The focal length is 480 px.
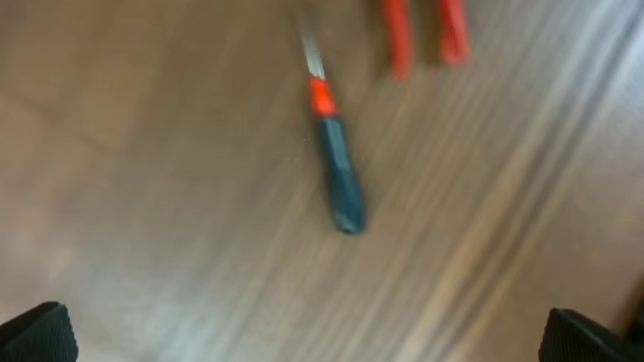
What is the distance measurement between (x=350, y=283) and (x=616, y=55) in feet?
0.718

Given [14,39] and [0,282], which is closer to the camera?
[14,39]

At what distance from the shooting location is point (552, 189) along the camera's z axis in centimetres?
30.9

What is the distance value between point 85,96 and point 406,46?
0.211 meters

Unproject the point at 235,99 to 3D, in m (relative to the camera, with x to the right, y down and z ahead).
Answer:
(-0.056, -0.053, 0.308)

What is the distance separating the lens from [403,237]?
0.316 metres

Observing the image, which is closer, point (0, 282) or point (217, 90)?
point (217, 90)

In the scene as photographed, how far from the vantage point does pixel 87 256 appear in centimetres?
32.6

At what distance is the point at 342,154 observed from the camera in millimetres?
300

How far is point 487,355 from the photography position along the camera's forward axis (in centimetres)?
32.6

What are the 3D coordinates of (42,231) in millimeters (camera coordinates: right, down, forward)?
(-191, 34, 324)

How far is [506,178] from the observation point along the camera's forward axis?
30.9 cm

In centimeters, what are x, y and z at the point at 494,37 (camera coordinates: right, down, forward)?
(10.7, -8.9, 29.7)

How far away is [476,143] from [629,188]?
10.0cm

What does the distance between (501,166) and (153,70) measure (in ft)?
0.759

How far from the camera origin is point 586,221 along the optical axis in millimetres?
311

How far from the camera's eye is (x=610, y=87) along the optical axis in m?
0.299

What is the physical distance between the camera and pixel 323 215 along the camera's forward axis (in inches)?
12.46

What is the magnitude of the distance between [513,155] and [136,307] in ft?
0.881

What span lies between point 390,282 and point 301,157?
0.100 metres

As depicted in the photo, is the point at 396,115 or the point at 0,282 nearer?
the point at 396,115
